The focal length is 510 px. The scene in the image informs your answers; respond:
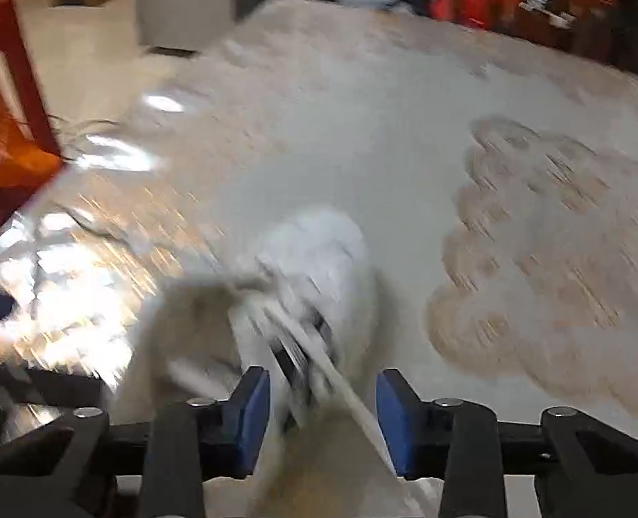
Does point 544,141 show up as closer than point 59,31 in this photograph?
Yes

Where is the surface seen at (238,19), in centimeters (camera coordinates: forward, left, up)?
(197.6, 33.4, 99.4)

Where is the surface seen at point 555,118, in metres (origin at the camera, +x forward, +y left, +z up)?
(0.485, -0.245, 0.145)

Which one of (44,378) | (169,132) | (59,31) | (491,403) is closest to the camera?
(44,378)

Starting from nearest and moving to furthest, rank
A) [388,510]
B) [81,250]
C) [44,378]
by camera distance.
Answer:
[44,378] → [388,510] → [81,250]

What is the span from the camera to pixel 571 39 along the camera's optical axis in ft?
4.344

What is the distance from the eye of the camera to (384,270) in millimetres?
338

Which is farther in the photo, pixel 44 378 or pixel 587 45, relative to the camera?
pixel 587 45

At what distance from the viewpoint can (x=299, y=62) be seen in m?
0.545

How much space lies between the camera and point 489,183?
1.327ft

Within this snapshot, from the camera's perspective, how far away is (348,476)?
240mm

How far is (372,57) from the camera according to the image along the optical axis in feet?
1.848

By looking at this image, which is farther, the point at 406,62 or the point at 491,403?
the point at 406,62

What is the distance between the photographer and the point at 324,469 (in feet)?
0.795

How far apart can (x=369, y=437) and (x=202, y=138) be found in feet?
0.990

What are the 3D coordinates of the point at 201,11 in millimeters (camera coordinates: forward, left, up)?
(1966, 496, 1037)

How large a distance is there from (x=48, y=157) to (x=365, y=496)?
0.837m

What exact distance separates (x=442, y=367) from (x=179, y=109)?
1.135ft

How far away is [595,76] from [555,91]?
107 millimetres

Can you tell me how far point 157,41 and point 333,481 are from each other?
2.306 meters

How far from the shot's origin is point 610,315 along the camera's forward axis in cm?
31.2

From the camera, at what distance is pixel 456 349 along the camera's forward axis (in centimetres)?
29.5

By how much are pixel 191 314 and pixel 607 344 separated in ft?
0.832
